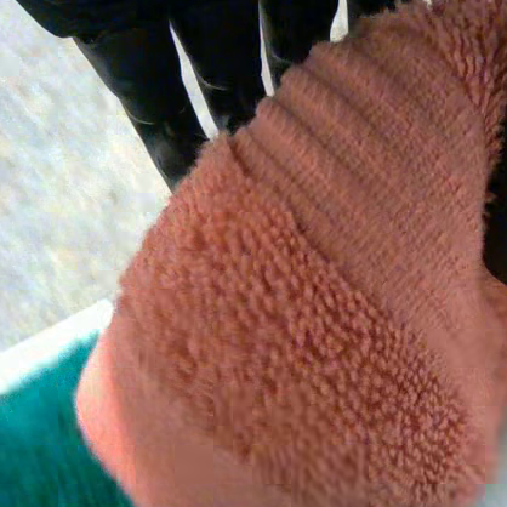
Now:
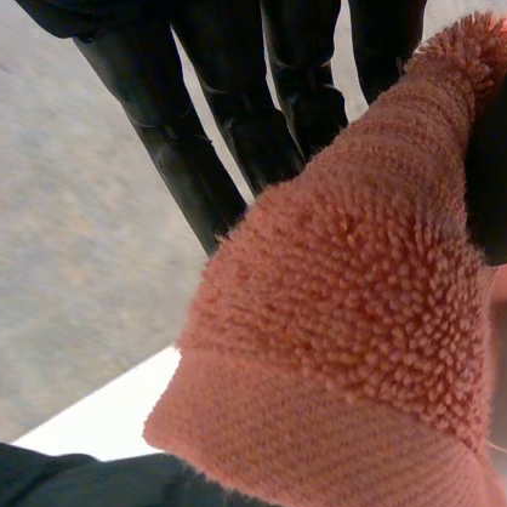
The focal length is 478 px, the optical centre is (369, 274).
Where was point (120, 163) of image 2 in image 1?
[47, 68]
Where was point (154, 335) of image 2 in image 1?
[89, 284]
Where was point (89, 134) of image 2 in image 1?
[6, 27]
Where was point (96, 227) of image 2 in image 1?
[16, 144]
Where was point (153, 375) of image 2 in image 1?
[80, 327]
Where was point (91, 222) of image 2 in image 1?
[10, 138]
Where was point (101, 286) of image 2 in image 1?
[22, 219]
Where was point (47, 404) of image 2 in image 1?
out of view
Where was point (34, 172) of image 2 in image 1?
out of view
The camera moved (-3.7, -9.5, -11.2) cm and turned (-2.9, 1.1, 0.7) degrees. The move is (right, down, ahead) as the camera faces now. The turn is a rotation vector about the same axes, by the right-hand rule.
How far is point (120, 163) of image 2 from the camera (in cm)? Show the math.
In image 1: (47, 68)
Lens distortion: small
Without the rotation = (47, 68) rotated by (2.9, -1.1, -0.7) degrees = (23, 40)
Shift in y = 40 - 163 = -123 px
Pixels from centre = 40 - 274 = -234 px
Depth = (focal length * move down - pixels from centre * move ahead) / shift = (478 * (-9.5) - (-234) * (-11.2)) / (-123) = (-4541 - 2620.8) / (-123) = -7161.8 / (-123) = 58.2 cm
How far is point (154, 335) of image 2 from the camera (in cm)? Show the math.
In image 1: (89, 284)
Lens distortion: small
Without the rotation = (89, 284) rotated by (2.9, -1.1, -0.7) degrees = (77, 263)
Shift in x = 77 - 154 = -77 px
Pixels from centre = 77 - 369 = -292 px
Depth = (focal length * move right - pixels from centre * move ahead) / shift = (478 * (-3.7) - (-292) * (-11.2)) / (-77) = (-1768.6 - 3270.4) / (-77) = -5039 / (-77) = 65.4 cm
